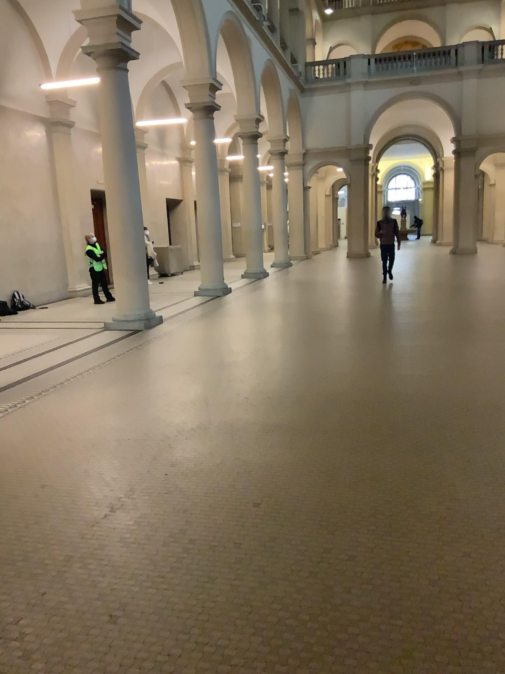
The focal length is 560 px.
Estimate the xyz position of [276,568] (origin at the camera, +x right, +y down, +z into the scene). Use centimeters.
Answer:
(11, 108, 251)

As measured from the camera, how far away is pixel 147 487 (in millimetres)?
3373

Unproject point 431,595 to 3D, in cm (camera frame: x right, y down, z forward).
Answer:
(74, 109, 230)

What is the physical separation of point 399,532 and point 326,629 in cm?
79

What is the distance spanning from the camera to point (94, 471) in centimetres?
362

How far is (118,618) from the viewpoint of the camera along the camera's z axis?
88.0 inches

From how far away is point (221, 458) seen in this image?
3.75 metres

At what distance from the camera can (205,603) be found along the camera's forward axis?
2303 mm

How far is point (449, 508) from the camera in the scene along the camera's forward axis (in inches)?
116

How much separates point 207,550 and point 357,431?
175 centimetres

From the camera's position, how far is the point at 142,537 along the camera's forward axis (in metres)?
2.82

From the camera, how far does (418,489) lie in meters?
3.17

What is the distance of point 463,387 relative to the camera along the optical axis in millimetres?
4898

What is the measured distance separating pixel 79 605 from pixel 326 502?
138cm

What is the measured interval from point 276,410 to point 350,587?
7.51ft

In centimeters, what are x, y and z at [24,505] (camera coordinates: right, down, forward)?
(-131, 101, 321)
